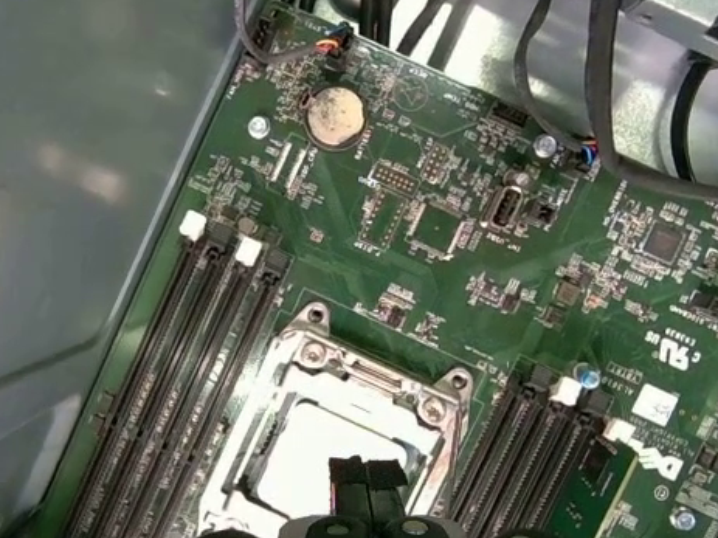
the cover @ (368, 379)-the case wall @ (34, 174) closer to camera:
the case wall
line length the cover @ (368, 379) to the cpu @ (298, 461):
4 cm
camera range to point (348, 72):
21 cm
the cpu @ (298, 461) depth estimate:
21 cm
